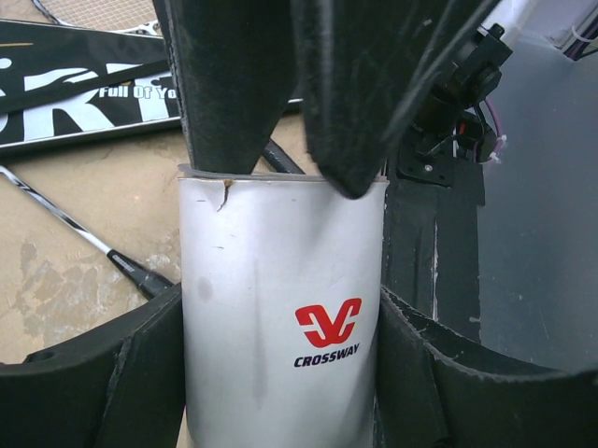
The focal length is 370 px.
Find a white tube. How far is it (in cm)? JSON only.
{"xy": [283, 254], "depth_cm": 8.8}
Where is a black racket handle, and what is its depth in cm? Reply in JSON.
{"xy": [150, 284], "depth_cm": 32.3}
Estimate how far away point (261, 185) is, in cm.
8.5
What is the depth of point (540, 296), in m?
0.394
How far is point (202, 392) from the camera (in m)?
0.099
